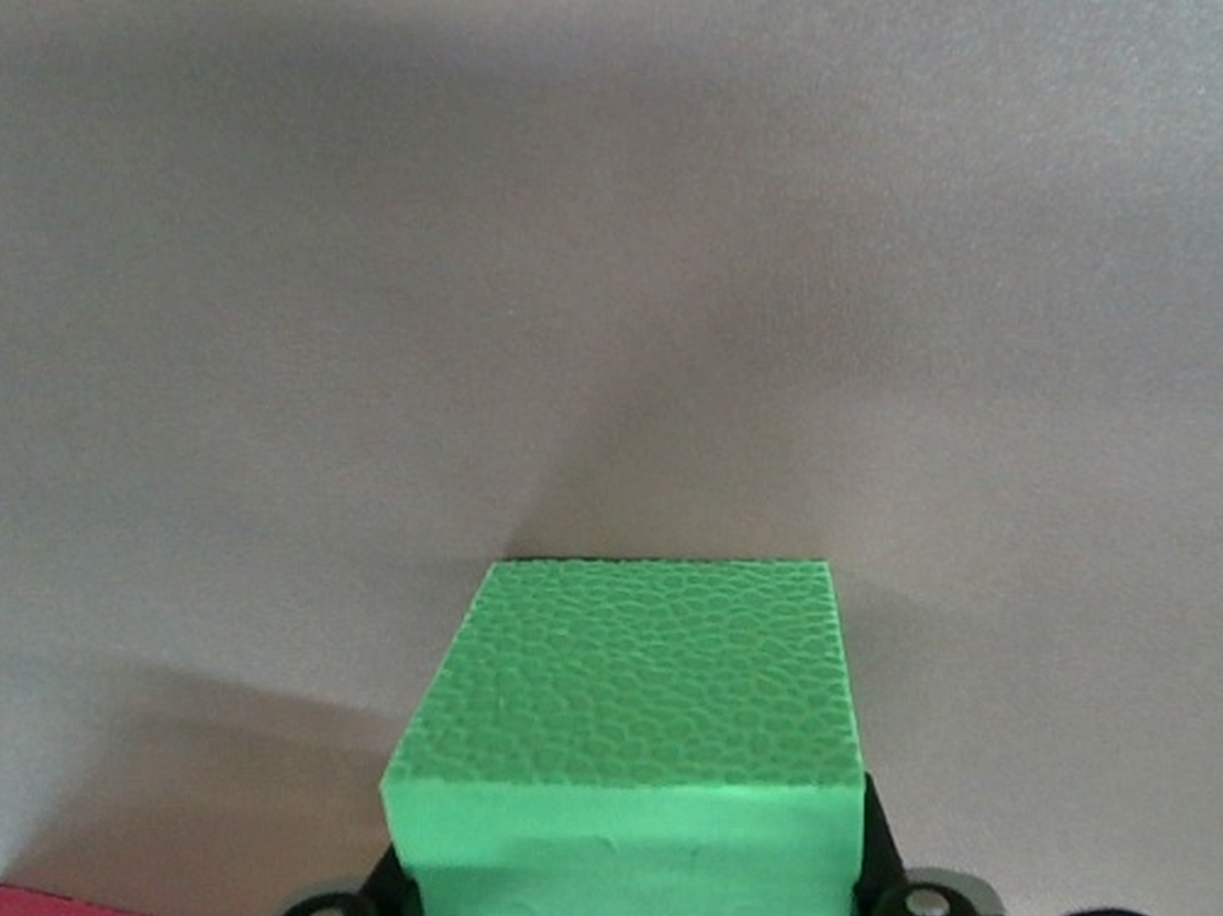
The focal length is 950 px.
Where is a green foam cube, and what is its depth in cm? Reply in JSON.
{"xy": [623, 785], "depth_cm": 11.1}
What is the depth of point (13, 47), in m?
0.139
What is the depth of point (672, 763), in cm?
11.4
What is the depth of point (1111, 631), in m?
0.166
